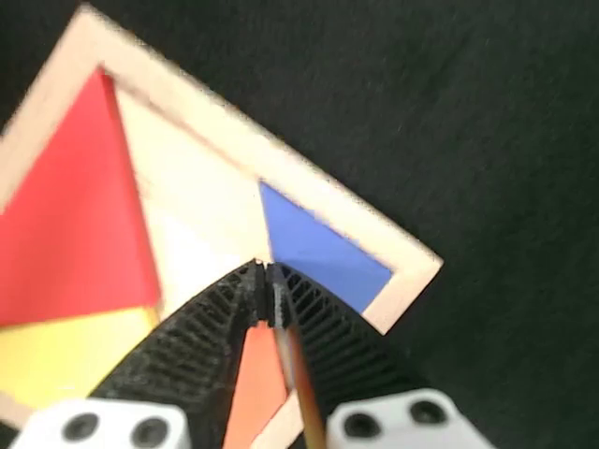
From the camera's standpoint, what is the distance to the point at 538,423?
146 mm

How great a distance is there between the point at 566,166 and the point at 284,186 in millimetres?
84

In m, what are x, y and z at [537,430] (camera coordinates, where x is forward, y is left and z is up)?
(0.147, -0.084, -0.073)

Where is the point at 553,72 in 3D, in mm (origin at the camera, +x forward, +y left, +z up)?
(120, -73, 41)

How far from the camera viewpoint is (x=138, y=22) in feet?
0.38

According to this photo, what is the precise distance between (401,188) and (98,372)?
10.8cm

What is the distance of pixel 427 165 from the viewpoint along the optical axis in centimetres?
12.5

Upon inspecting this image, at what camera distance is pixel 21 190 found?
0.12m

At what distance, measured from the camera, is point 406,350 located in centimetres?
13.8

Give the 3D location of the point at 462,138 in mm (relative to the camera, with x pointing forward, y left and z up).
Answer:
(124, -49, 23)

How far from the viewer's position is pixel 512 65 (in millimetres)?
120

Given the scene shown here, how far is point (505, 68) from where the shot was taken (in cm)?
12.0

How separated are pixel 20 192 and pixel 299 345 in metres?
0.09

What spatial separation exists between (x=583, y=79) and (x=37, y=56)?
0.15 m

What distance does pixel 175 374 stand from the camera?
0.09 m

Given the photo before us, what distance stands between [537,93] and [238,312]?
104mm

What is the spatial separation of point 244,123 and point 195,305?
0.05 metres

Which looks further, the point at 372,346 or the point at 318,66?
the point at 318,66

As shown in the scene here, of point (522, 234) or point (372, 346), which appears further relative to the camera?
point (522, 234)

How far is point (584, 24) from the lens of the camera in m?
0.12
